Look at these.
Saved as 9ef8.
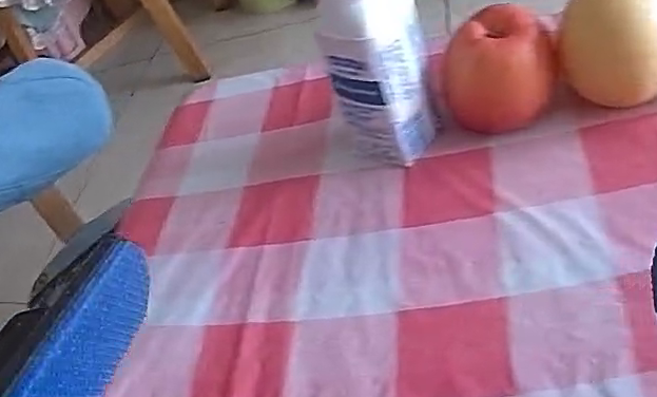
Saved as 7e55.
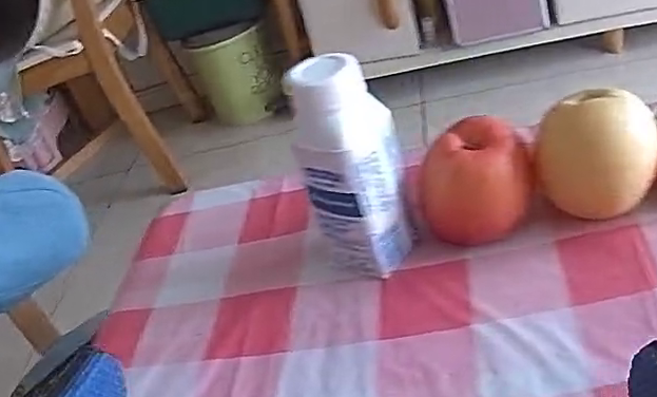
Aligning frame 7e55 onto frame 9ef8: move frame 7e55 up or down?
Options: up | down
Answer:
up
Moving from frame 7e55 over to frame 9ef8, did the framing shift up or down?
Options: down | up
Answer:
down
